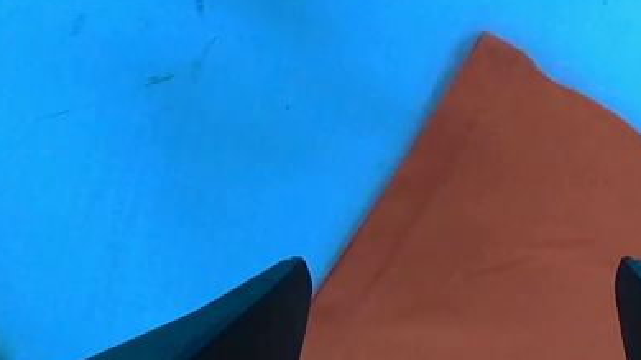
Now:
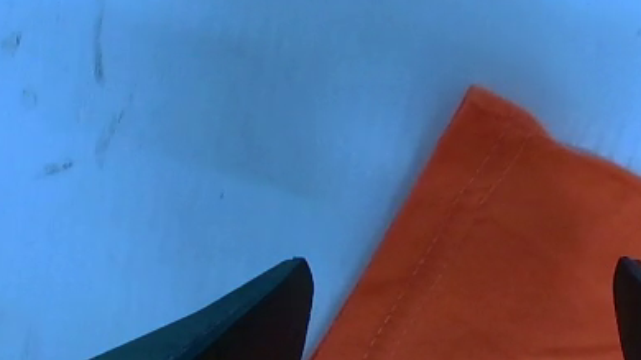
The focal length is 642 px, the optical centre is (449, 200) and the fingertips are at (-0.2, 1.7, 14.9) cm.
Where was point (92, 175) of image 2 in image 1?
[187, 86]
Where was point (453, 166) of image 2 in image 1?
[467, 92]
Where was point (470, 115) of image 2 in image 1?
[481, 55]
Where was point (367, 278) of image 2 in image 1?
[398, 177]
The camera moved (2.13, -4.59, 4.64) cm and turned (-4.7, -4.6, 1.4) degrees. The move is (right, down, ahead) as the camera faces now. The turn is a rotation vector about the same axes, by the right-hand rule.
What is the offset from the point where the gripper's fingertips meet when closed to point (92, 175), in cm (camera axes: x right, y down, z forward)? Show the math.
Same point in image 1: (187, 86)
Lens distortion: small
With the camera's turn undone = (187, 86) rotated by (4.7, 4.6, -1.4) degrees = (238, 41)
Disparity in x = 238 - 92 = 146 px
Pixels from centre = 238 - 449 = -211 px
Depth = (focal length * move right - pixels from centre * move ahead) / disparity = (642 * 2.13 - (-211) * 4.64) / 146 = (1367.46 - (-979.04)) / 146 = 2346.5 / 146 = 16.1 cm
Right of the camera = (x - centre x) * depth / focal length = (92 - 449) * 16.1 / 642 = -9.0 cm
Down from the camera = (y - centre y) * depth / focal length = (175 - 200) * 16.1 / 642 = -0.6 cm
From the fingertips = (right, down, depth) - fingertips = (-9.0, -0.6, 16.1) - (-0.2, 1.7, 14.9) = (-8.8, -2.3, 1.2) cm
If I closed now, would that point be between the fingertips? no
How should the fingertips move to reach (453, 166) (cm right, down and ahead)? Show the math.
Same point in image 1: (467, 92)
Lens distortion: small
With the camera's turn undone = (467, 92) rotated by (4.7, 4.6, -1.4) degrees = (516, 35)
Disparity in y = 35 - 166 = -131 px
Pixels from centre = 35 - 200 = -165 px
Depth = (focal length * move down - pixels from centre * move ahead) / disparity = (642 * (-4.59) - (-165) * 4.64) / (-131) = (-2946.78 - (-765.6)) / (-131) = -2181.18 / (-131) = 16.7 cm
Right of the camera = (x - centre x) * depth / focal length = (453 - 449) * 16.7 / 642 = 0.1 cm
Down from the camera = (y - centre y) * depth / focal length = (166 - 200) * 16.7 / 642 = -0.9 cm
From the fingertips = (right, down, depth) - fingertips = (0.1, -0.9, 16.7) - (-0.2, 1.7, 14.9) = (0.3, -2.6, 1.8) cm
If I closed now, would that point be between the fingertips? no
